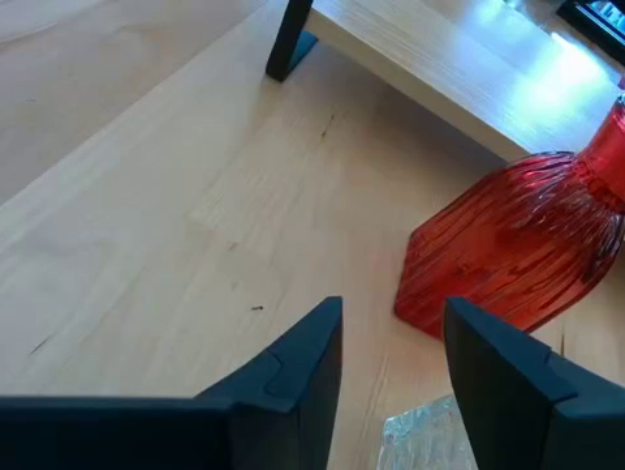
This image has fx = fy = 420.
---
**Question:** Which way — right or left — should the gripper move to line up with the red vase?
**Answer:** right

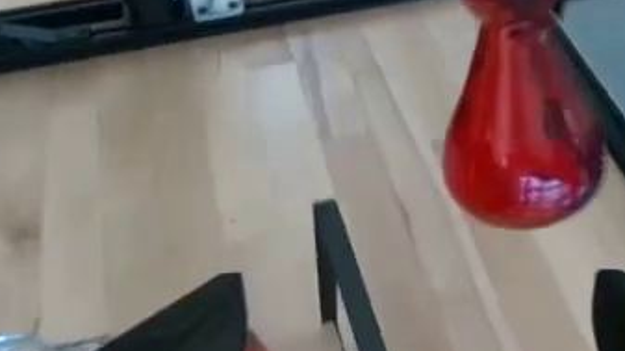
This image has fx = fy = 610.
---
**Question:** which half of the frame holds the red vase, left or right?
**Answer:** right

